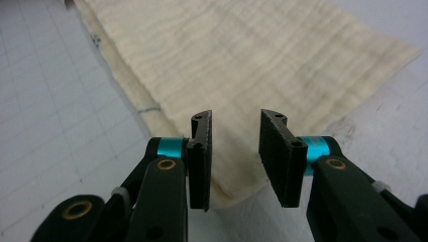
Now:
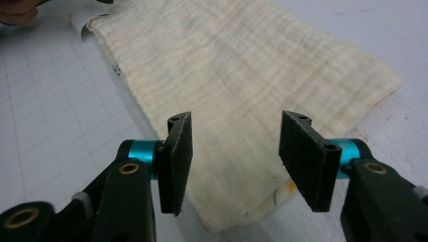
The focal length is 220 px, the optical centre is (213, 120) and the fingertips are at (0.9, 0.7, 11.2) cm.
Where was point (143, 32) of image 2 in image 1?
out of view
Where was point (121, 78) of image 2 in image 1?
[100, 49]
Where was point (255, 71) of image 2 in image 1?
[264, 39]
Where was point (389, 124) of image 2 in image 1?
[379, 114]
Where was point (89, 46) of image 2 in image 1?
[67, 13]
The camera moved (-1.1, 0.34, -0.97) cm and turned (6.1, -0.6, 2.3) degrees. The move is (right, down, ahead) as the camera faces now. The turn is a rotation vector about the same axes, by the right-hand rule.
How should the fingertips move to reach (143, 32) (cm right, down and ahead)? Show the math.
Match in image 1: out of view, so can't triangulate
Depth ≈ 22.8 cm
Right of the camera = (x - centre x) × depth / focal length = (143 - 213) × 22.8 / 220 = -7.3 cm
Down from the camera = (y - centre y) × depth / focal length = (32 - 120) × 22.8 / 220 = -9.1 cm
From the fingertips = (right, down, depth) - fingertips = (-7.3, -9.1, 22.8) - (0.9, 0.7, 11.2) = (-8.2, -9.8, 11.6) cm
Would closing now pinch that exact spot? no
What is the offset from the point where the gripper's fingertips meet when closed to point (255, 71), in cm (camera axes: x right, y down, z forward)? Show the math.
Match in image 1: (264, 39)
Lens distortion: small
Corrected for the turn = (264, 39) rotated by (-6.1, 0.6, -2.3) degrees = (262, 63)
Disparity in y = 63 - 71 = -8 px, too small to triangulate
Depth ≈ 17.1 cm
Right of the camera = (x - centre x) × depth / focal length = (255 - 213) × 17.1 / 220 = 3.3 cm
Down from the camera = (y - centre y) × depth / focal length = (71 - 120) × 17.1 / 220 = -3.8 cm
From the fingertips = (right, down, depth) - fingertips = (3.3, -3.8, 17.1) - (0.9, 0.7, 11.2) = (2.4, -4.5, 5.9) cm
Would closing now pinch that exact spot? no
